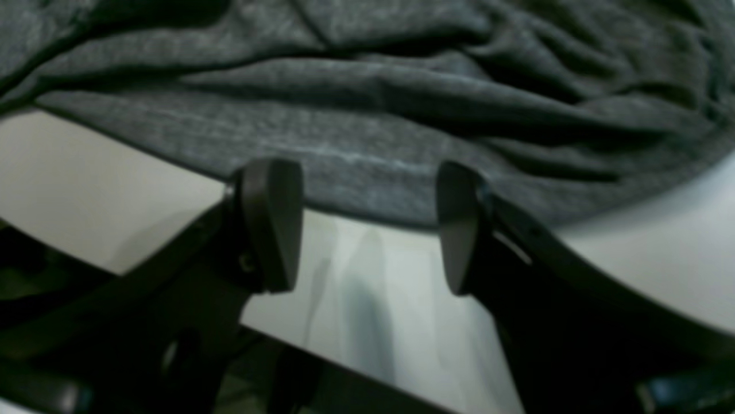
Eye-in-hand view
What is the distance between the camera and the spot at [34, 214] (mm)? A rough figure will do.
172
How far from the camera would you say the spot at [133, 216] is (mm)? A rough figure will do.
165
Which one is more in the foreground, the spot at [644, 202] or the spot at [28, 121]?
spot at [644, 202]
Tell me how far into the scene the spot at [662, 117] sits, measured from the camera. Answer in mm. A rough figure will do.
143
Depth of the spot at [362, 194] from the viewer (mm)? A rough figure will do.
156
